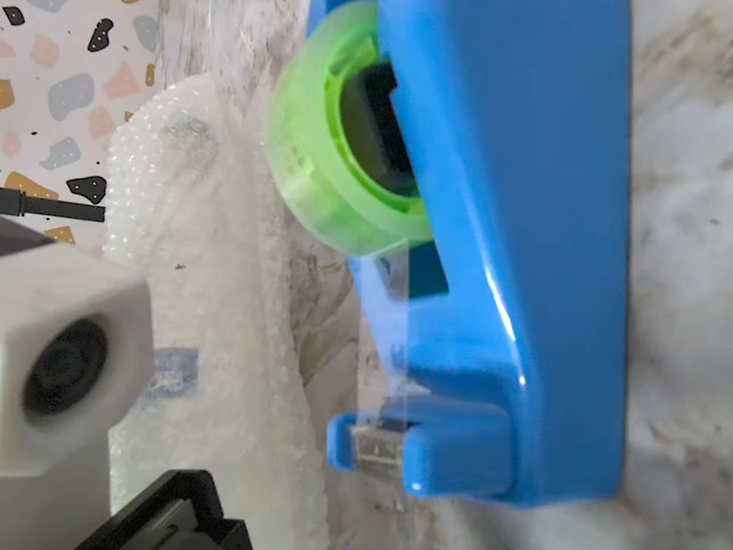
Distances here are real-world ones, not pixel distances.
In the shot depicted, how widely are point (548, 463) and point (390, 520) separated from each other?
97mm

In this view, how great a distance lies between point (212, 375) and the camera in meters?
0.226

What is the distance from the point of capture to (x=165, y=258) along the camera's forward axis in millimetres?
250

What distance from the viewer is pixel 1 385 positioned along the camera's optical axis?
0.090m

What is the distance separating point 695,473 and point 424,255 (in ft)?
0.207

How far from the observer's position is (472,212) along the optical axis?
8.7cm

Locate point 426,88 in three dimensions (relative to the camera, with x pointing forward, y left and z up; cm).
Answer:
(8.9, -1.1, 2.9)

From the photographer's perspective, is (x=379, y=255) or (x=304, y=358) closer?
(x=379, y=255)

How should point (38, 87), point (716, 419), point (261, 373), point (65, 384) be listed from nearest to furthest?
point (716, 419), point (65, 384), point (261, 373), point (38, 87)

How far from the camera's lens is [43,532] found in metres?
0.131

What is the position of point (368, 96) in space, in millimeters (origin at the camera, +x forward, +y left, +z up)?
(96, -1, 29)

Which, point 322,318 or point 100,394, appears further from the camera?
point 322,318

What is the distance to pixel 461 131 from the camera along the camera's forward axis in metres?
0.087

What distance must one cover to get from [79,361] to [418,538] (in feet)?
0.338

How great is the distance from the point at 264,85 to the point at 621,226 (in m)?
0.258

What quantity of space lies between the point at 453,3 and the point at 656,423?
7.9cm

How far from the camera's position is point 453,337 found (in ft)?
0.317

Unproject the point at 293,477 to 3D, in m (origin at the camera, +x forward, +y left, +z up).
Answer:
(0.208, 0.027, -0.074)

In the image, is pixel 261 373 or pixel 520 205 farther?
pixel 261 373

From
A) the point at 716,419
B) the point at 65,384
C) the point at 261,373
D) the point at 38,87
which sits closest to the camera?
the point at 716,419

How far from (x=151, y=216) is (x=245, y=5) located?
16.8 centimetres

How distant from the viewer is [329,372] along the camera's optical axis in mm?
221

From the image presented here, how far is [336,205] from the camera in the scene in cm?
9.7
